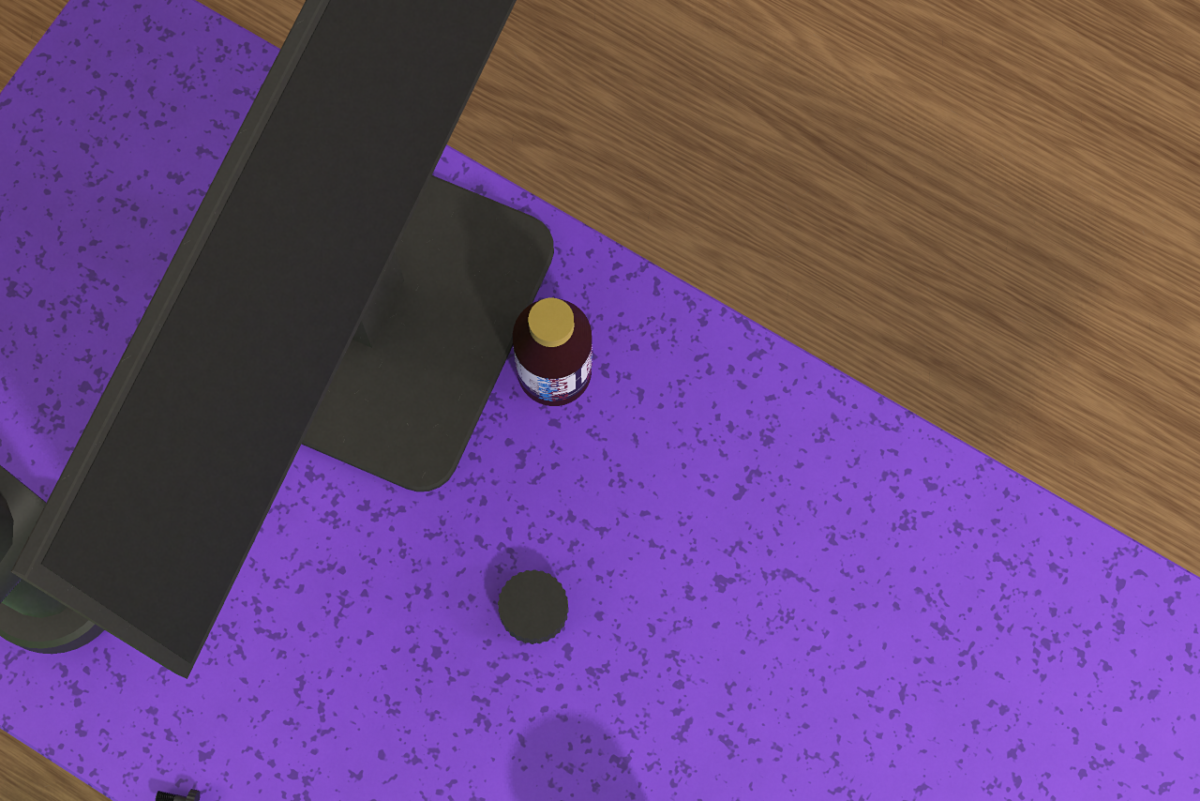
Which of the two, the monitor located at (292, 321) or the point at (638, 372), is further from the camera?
The point at (638, 372)

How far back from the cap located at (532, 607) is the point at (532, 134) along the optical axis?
About 1.07 meters

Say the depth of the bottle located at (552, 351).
About 1.30 meters

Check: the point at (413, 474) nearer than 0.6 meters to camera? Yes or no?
No

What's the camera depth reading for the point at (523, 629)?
About 1.33 meters

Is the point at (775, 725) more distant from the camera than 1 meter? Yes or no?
Yes

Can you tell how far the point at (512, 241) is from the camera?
About 1.42 meters

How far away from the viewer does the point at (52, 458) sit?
About 1.38 meters

